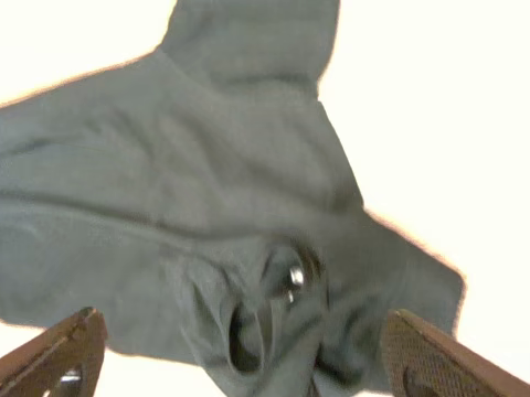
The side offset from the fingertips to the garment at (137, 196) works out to 0.106 m to the left.
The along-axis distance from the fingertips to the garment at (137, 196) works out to 0.251 m.
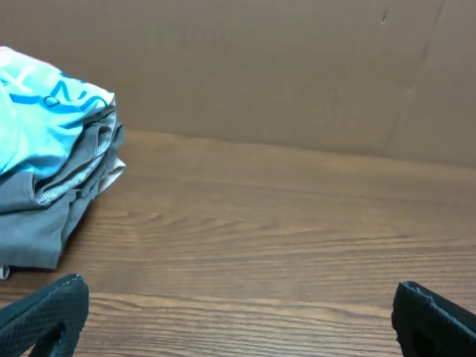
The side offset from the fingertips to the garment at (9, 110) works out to 0.209 m to the left.
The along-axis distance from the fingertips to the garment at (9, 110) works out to 0.212 m.
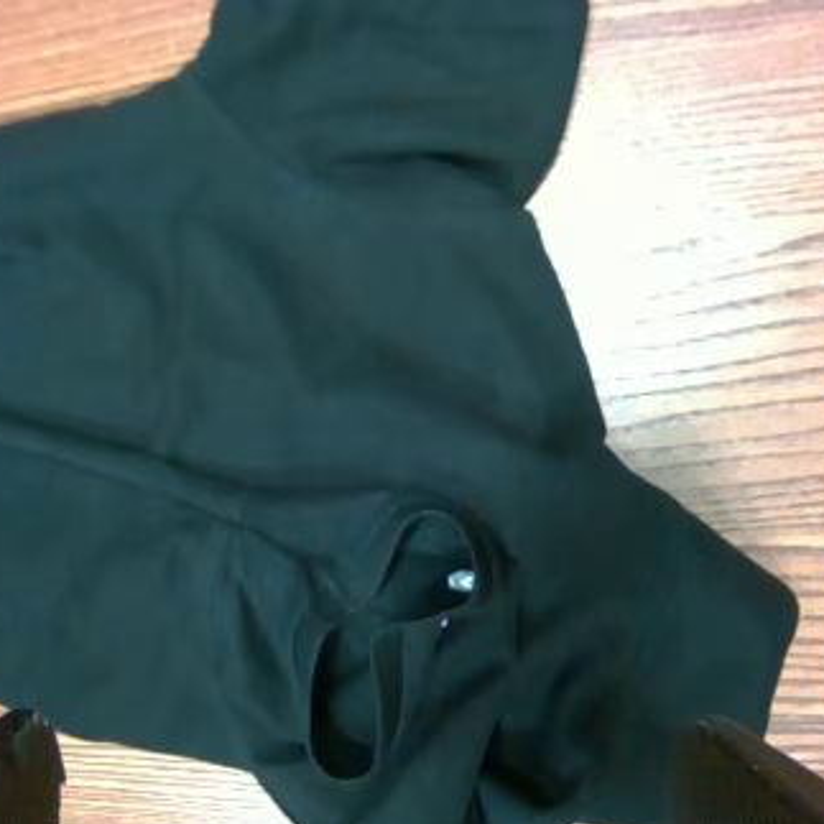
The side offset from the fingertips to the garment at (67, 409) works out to 0.139 m to the left.
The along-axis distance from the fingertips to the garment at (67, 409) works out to 0.286 m.
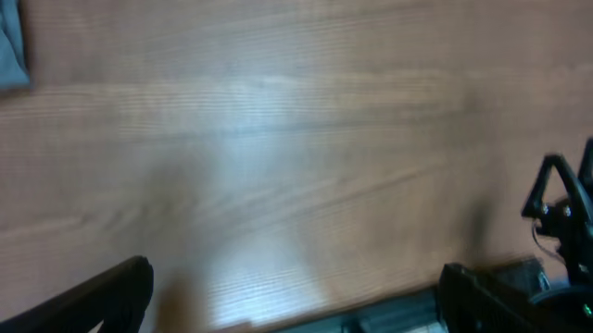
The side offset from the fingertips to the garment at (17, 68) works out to 0.285 m to the left.
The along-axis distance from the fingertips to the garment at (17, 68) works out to 0.245 m.
